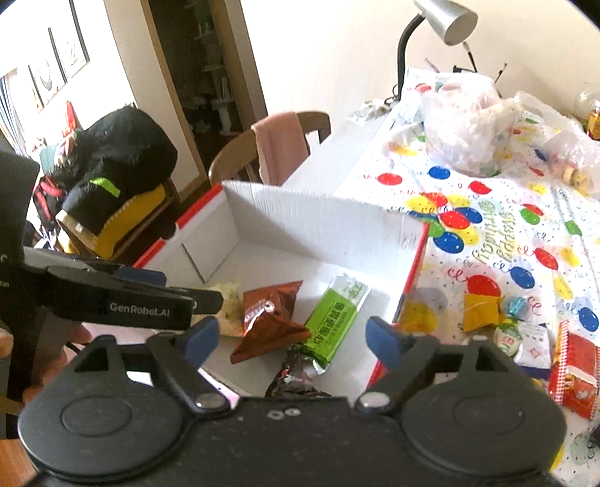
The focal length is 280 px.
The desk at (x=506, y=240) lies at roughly 0.34 m from the camera.
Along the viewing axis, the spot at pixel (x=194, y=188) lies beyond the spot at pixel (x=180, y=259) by 1.77 m.
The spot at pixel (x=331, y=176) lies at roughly 0.54 m from the camera.
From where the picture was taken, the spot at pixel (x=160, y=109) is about 1.63 m away.
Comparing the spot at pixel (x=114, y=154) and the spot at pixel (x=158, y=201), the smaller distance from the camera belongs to the spot at pixel (x=114, y=154).
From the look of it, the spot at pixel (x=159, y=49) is 1.40 m from the camera.
